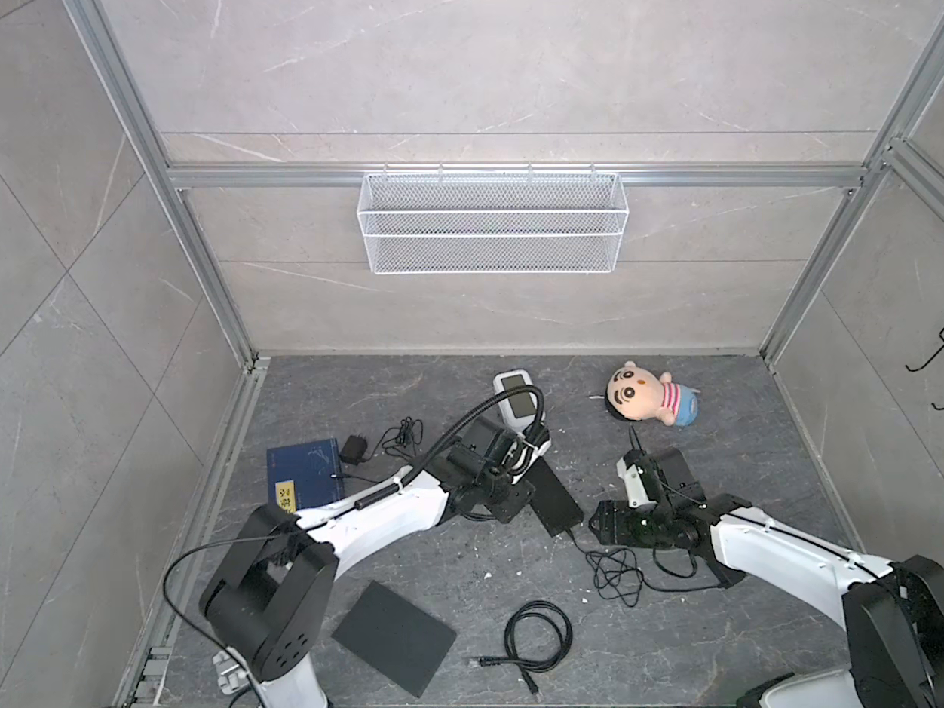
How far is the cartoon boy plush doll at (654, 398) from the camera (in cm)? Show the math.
Real size ~ 18.2 cm
Edge pixels: (607, 384), (700, 412)
Size in pixels = sqrt((700 - 607)**2 + (412 - 384)**2) = 97 px
Focal length ~ 550 px
Depth = focal length * real size / size in pixels = 550 * 18.2 / 97 = 103.2 cm
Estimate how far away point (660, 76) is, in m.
0.83
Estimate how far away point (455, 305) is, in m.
1.18
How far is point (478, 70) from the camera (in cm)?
82.7
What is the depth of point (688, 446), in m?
1.08
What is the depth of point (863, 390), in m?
0.99
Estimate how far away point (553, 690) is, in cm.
79.7
